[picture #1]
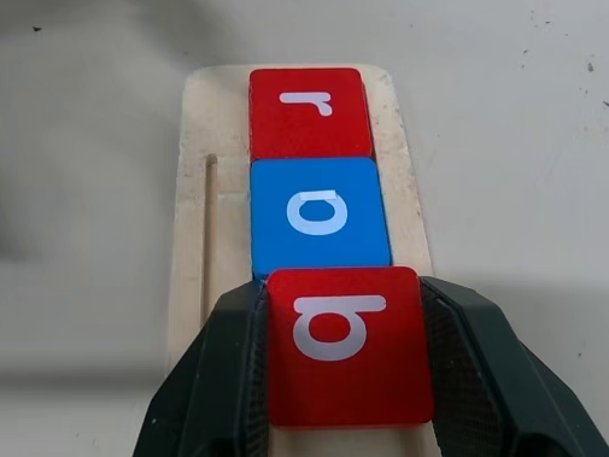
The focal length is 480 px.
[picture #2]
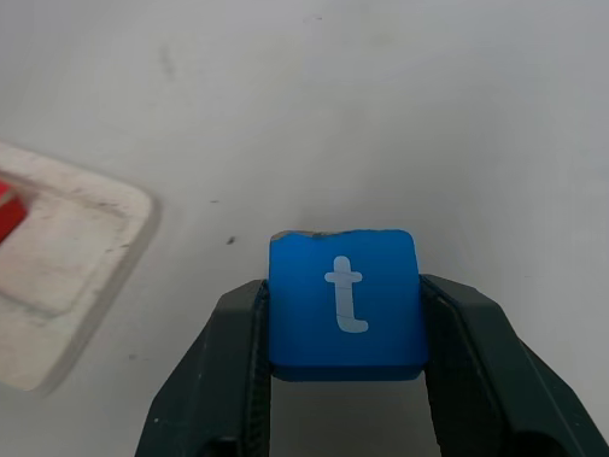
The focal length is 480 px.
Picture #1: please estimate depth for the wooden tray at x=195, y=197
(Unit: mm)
119 millimetres

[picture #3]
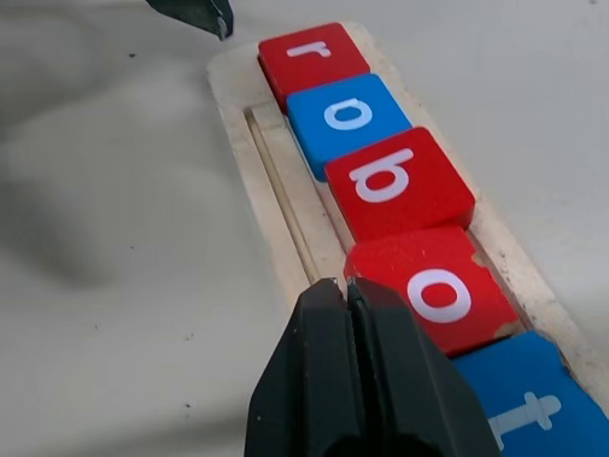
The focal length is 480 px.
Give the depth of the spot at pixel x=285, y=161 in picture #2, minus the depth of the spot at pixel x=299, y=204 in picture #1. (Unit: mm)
39 millimetres

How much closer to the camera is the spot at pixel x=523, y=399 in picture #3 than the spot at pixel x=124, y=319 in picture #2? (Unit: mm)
32 millimetres

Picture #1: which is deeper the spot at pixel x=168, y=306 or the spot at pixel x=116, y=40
The spot at pixel x=116, y=40

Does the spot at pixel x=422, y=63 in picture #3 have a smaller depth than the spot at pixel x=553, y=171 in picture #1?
No

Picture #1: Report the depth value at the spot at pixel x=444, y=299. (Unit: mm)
84 millimetres

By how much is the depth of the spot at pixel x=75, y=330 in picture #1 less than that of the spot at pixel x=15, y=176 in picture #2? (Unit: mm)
43 millimetres

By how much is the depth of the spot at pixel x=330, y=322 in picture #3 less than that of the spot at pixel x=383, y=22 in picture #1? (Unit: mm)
91 millimetres

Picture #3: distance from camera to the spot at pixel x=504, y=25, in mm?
187 millimetres

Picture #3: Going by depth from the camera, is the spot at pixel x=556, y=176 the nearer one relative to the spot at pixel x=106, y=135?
Yes

